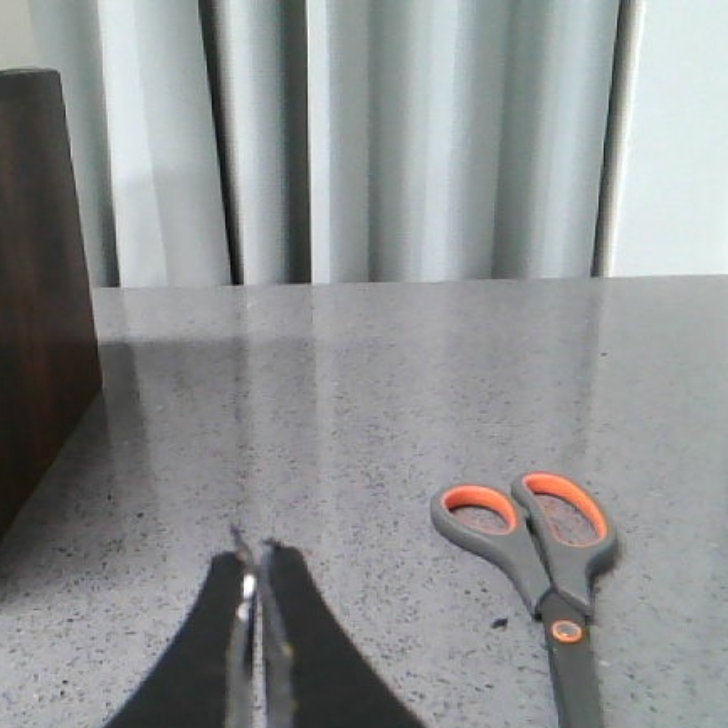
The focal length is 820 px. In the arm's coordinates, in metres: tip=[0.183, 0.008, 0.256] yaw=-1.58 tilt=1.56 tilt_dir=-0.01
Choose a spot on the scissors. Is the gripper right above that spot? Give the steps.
Scissors: pixel (548, 607)
Where the gripper would land: below the image
Gap right in the image ~ 0.104 m
Gap up in the image ~ 0.167 m
Image right, in the arm's axes = (cos(yaw), sin(yaw)) = (cos(-1.58), sin(-1.58)) = (-0.009, -1.000)
Image up, in the arm's axes = (-sin(yaw), cos(yaw)) = (1.000, -0.009)
Move = gap right * image right + gap up * image up = 0.104 * (-0.009, -1.000) + 0.167 * (1.000, -0.009) = (0.166, -0.106) m
New position = tip + move = (0.183, 0.008) + (0.166, -0.106) = (0.349, -0.098) m
Distance to move = sqrt(0.166**2 + (-0.106)**2) = 0.197 m
Lined up (within 0.02 m)? 0.197 >= 0.02, so no
